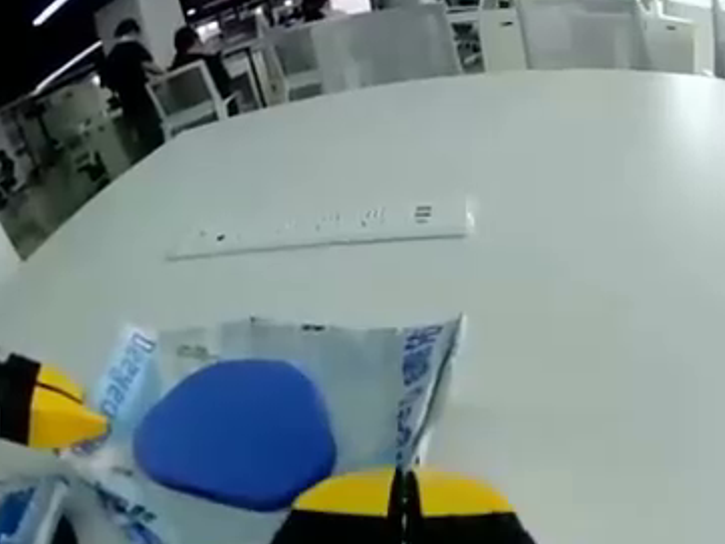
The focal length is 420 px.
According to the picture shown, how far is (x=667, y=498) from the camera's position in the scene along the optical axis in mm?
122

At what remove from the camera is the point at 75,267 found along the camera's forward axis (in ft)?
1.552

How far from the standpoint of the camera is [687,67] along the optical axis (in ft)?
6.521

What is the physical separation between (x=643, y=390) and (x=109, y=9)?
6.711m

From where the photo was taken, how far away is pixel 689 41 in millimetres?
1881

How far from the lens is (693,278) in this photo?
0.212 m

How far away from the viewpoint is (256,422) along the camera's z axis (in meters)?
0.169

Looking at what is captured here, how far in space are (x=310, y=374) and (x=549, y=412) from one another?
0.113 meters

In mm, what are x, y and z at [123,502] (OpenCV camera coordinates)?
(-120, 111, 160)

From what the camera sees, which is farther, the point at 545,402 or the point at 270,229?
the point at 270,229

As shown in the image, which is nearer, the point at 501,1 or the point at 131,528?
the point at 131,528

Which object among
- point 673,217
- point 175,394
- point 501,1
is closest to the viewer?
point 175,394

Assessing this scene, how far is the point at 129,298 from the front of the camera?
36.1cm

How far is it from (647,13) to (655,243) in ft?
9.796

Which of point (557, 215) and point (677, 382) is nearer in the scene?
point (677, 382)

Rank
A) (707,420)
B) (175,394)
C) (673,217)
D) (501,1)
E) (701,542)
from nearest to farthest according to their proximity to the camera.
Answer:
(701,542) → (707,420) → (175,394) → (673,217) → (501,1)

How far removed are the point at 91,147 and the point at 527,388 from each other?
4.859 m

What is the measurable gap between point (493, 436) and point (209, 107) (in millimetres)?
2805

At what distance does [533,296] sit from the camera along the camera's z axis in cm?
24.1

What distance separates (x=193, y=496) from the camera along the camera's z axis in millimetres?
156

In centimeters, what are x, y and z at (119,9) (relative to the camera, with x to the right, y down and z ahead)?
(-347.6, -366.9, 431.3)

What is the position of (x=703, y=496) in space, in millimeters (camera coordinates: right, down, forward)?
(142, 95, 114)

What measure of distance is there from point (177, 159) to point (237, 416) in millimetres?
723
